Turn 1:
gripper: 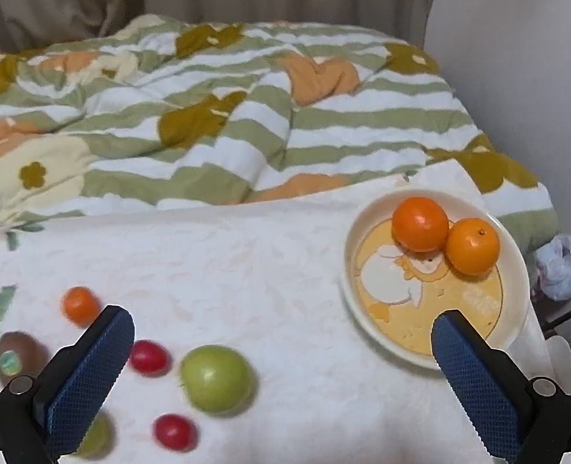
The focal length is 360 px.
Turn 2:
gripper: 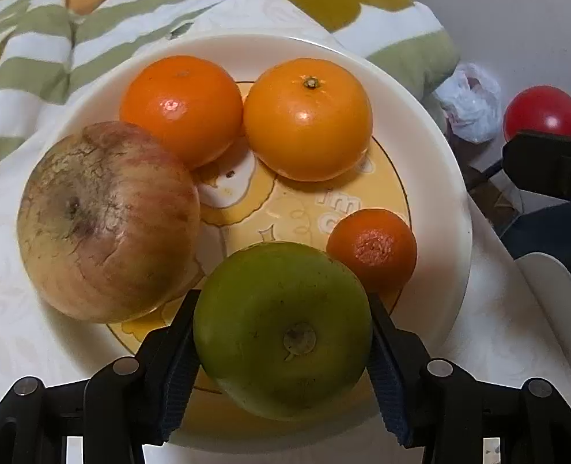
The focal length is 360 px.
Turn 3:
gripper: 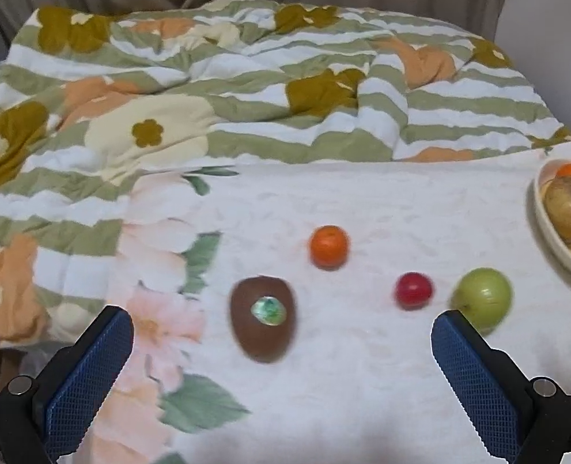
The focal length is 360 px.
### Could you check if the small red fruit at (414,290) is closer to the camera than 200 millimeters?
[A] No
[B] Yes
A

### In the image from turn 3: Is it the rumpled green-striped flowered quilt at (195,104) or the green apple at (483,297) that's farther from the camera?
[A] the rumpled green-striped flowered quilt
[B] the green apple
A

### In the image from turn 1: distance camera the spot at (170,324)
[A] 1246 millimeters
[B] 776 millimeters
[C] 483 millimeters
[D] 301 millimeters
D

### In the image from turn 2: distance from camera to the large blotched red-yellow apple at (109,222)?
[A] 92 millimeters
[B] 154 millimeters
A

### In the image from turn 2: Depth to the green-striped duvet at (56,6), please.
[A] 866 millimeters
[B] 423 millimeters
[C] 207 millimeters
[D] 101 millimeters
B

